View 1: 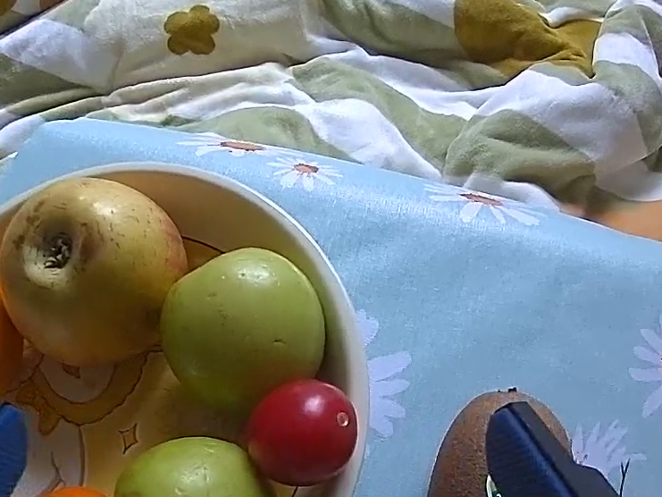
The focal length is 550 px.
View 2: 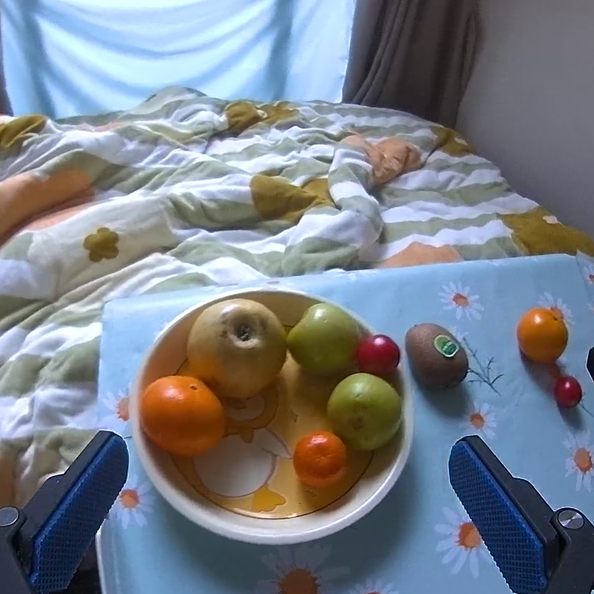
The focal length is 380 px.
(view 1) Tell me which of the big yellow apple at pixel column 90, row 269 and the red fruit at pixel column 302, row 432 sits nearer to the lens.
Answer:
That's the red fruit.
